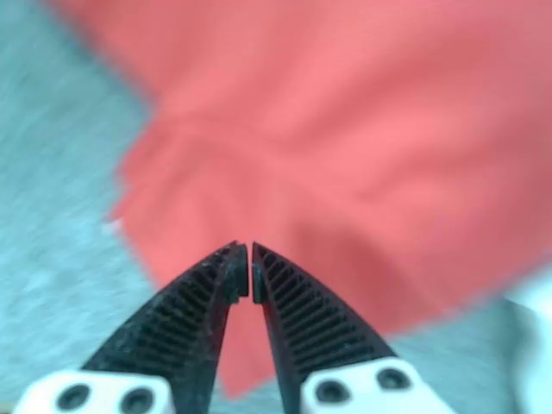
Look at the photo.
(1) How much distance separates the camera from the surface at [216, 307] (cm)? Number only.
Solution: 10.4
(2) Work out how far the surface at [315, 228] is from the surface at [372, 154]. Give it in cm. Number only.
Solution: 3.8
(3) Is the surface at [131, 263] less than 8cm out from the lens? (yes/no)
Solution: No.
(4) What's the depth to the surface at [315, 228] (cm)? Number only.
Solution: 16.3
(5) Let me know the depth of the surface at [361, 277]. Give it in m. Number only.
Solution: 0.172
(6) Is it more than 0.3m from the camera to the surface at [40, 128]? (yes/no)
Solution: No.
